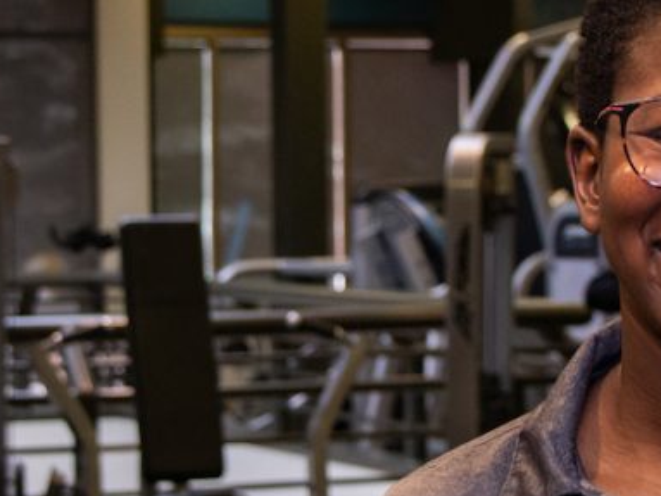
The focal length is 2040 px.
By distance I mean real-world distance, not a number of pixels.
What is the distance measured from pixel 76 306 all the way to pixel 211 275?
2.04m

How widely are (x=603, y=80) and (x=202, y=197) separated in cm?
1324

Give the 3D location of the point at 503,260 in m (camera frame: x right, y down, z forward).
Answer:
(0.37, 0.03, 4.33)

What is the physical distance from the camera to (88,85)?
13603 mm

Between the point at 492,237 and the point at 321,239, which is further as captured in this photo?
the point at 321,239

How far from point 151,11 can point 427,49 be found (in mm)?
2178

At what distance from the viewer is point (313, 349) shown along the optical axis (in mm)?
6284

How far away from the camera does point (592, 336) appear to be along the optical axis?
3.51 feet

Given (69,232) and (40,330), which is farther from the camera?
(69,232)

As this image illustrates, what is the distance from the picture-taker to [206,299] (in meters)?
4.24

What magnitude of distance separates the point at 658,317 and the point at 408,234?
7.48m

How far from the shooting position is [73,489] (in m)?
4.17

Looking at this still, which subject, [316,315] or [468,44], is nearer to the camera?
[316,315]

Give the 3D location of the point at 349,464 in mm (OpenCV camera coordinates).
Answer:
(63, 716, 6765)

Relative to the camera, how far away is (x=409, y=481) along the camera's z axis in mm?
998

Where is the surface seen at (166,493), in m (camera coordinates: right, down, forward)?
(-0.33, 0.50, 4.14)

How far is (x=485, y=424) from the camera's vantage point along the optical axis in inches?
170

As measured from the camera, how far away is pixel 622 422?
102cm

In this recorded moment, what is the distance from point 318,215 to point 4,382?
760 cm

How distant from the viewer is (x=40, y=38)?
44.2 feet

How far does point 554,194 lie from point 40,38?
603 centimetres

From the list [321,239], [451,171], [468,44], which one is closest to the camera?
[451,171]

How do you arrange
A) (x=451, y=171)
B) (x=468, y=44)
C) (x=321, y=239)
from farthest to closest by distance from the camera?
(x=468, y=44)
(x=321, y=239)
(x=451, y=171)
